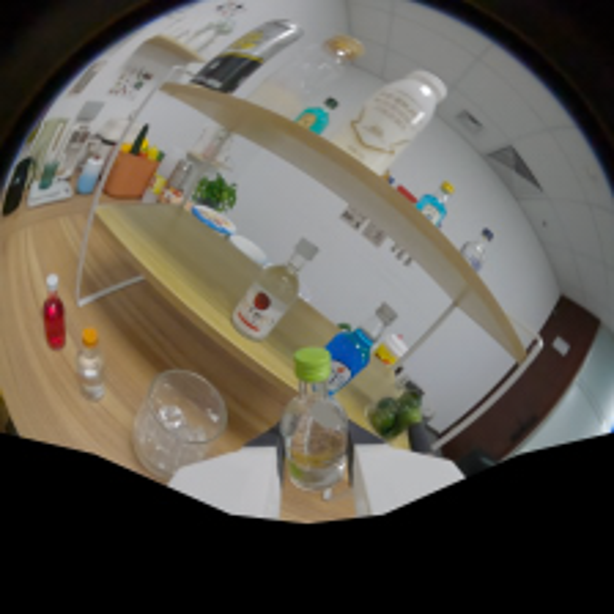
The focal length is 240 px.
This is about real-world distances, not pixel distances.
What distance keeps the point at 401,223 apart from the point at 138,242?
0.254m

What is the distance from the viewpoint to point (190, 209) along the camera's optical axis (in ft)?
1.825

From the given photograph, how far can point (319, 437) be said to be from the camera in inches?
4.12

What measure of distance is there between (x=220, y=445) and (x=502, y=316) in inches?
13.35

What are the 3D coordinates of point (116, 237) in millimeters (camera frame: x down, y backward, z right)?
(-74, -177, -195)

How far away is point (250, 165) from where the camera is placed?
1777 mm

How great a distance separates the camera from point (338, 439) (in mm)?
108

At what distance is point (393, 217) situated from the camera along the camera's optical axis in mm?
175

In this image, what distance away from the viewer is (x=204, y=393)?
0.565 feet

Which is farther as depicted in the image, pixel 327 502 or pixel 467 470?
pixel 467 470

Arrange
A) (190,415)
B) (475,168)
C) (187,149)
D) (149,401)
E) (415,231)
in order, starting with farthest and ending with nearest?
(475,168), (187,149), (190,415), (415,231), (149,401)

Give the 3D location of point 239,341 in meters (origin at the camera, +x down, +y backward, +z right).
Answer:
(0.028, -0.199, -0.058)

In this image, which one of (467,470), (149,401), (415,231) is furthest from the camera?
(467,470)

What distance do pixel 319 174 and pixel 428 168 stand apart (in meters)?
1.976

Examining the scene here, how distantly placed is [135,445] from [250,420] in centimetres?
19.3

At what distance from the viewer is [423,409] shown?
0.202 meters

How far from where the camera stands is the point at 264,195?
185.5 centimetres

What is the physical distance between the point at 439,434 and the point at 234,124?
338.1 cm

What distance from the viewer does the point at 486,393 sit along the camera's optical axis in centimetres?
215.7

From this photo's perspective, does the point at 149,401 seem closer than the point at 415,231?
Yes

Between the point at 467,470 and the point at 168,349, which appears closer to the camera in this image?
the point at 168,349

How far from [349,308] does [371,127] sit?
1.976 meters

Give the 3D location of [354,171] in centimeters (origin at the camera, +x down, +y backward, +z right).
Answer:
(-9.0, -13.6, 3.1)
